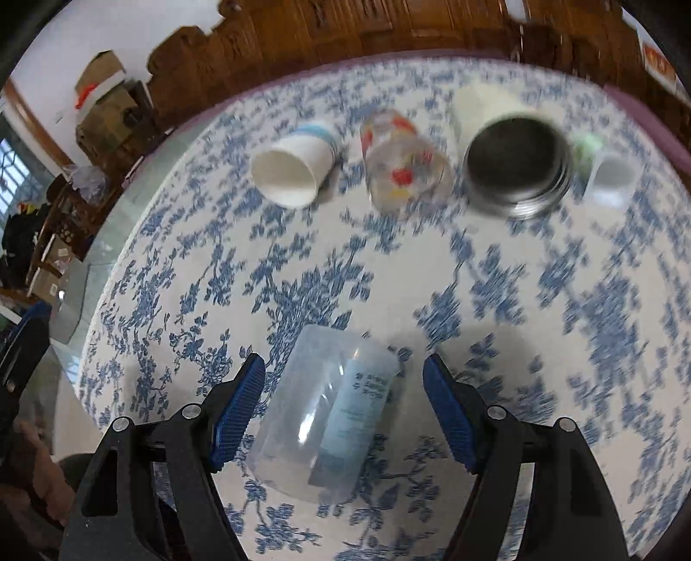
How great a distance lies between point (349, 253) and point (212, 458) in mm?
172

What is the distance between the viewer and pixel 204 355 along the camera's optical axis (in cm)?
20.1

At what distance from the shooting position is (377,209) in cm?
21.9

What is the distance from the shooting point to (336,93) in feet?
1.260

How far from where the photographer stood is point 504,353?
5.47 inches

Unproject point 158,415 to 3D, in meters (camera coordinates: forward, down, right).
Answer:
(0.187, 0.119, -0.177)

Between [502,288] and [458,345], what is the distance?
0.051 metres

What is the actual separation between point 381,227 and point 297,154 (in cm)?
9.2

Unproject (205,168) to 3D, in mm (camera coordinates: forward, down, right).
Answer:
(383, -212, -240)

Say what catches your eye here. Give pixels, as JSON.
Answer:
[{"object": "clear plastic cup", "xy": [324, 414]}]

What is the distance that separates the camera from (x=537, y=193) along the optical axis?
163mm

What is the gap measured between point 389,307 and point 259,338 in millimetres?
99

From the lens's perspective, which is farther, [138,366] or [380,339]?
[138,366]

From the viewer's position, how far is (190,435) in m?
0.060

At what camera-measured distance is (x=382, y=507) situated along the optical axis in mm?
117

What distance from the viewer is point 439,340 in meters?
0.156

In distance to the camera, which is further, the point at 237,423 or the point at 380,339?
the point at 380,339

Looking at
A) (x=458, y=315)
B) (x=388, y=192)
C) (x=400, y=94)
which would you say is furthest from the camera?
(x=400, y=94)
